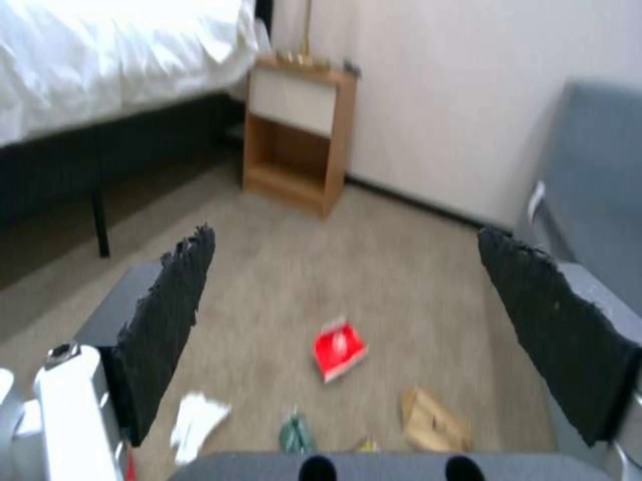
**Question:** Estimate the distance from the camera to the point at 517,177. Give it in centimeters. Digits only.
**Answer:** 144.7

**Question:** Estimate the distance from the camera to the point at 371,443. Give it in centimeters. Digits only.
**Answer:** 68.5

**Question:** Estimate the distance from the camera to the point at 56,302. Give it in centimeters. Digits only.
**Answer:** 82.8

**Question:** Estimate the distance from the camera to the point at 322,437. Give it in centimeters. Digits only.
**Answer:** 68.5

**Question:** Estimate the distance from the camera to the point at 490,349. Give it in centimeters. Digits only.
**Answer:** 98.6

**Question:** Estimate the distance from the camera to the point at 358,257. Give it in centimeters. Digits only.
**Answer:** 123.2

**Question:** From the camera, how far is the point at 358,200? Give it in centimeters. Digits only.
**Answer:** 161.2

